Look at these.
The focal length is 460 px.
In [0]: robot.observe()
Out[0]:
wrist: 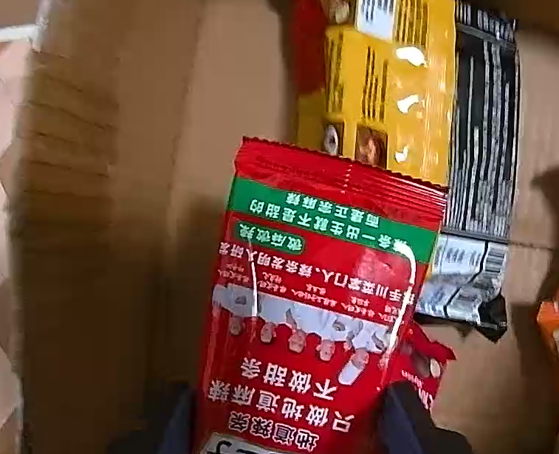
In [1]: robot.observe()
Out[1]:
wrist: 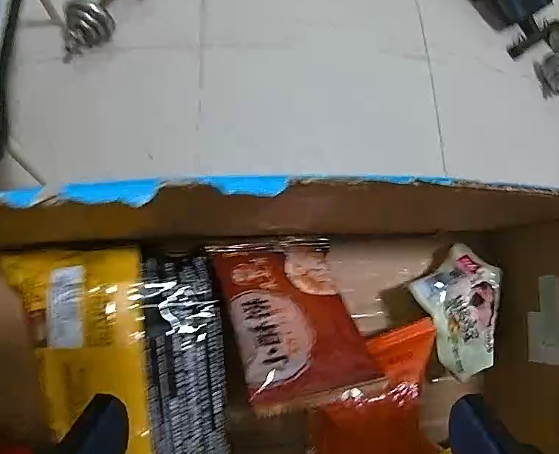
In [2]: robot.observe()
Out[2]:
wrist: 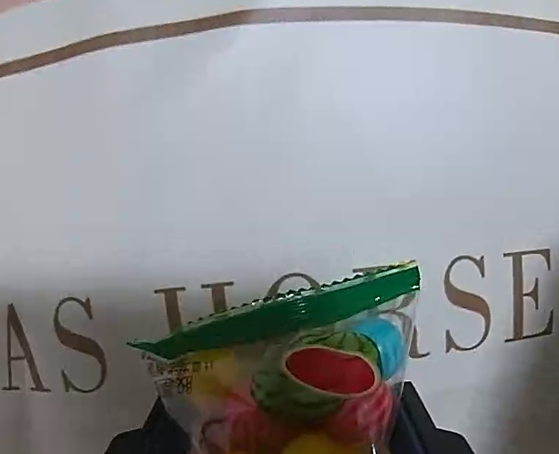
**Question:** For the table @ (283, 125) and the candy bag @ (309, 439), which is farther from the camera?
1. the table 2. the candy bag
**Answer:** 1

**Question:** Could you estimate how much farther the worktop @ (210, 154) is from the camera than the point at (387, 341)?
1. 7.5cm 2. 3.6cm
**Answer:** 2

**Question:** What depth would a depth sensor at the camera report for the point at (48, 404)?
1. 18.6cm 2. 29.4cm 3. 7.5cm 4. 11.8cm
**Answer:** 4

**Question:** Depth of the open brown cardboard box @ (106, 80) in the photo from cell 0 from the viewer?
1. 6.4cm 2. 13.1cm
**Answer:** 2

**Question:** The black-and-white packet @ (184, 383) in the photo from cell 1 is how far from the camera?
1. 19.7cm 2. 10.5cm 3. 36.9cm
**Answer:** 1

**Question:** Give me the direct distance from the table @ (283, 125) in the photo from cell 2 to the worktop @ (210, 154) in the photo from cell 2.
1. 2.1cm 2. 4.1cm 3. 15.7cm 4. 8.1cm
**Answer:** 1

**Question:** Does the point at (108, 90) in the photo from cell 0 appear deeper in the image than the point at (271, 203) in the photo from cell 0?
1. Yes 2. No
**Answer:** 1

